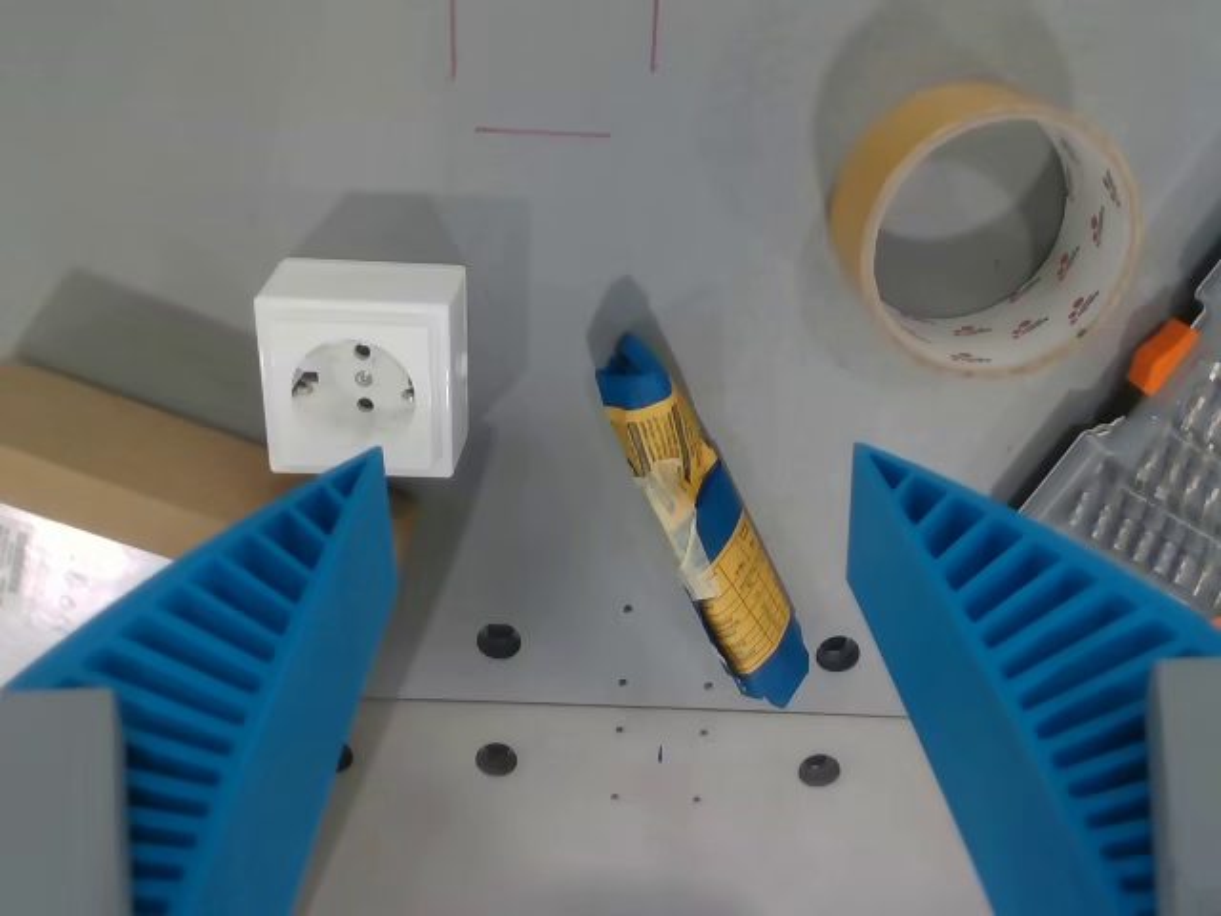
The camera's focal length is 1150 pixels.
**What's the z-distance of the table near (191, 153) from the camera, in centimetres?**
The z-distance from the camera to the table near (191, 153) is 38.5 cm.

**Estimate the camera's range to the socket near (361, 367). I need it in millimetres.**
Relative to the camera, the socket near (361, 367) sits at a depth of 387 mm.

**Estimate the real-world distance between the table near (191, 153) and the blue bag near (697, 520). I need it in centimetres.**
The table near (191, 153) and the blue bag near (697, 520) are 21.2 cm apart.

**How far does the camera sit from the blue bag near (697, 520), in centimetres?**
Seen from the camera, the blue bag near (697, 520) lies at a depth of 41.5 cm.

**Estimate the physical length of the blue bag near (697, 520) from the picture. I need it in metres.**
At full length, the blue bag near (697, 520) measures close to 0.157 m.

